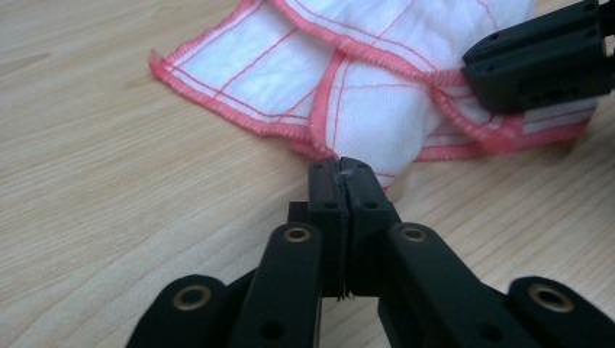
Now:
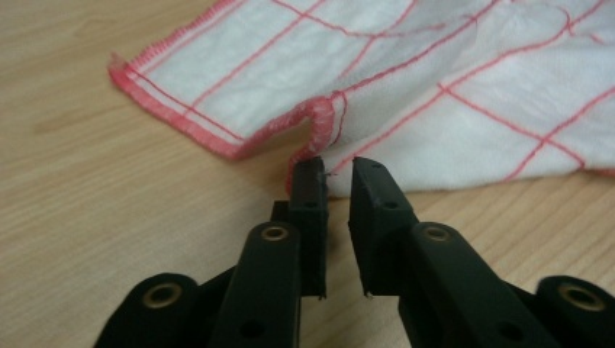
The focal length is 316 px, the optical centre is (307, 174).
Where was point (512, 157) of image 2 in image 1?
hidden
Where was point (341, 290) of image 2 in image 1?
hidden
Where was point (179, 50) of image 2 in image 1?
[208, 45]
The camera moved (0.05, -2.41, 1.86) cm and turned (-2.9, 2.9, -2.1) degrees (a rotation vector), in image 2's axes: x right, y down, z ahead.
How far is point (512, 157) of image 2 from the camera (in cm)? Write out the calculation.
In image 1: hidden, so can't triangulate
Depth by eye ~ 13.5 cm
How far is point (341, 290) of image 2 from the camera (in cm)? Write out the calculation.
In image 1: hidden, so can't triangulate
Depth by eye ~ 10.9 cm
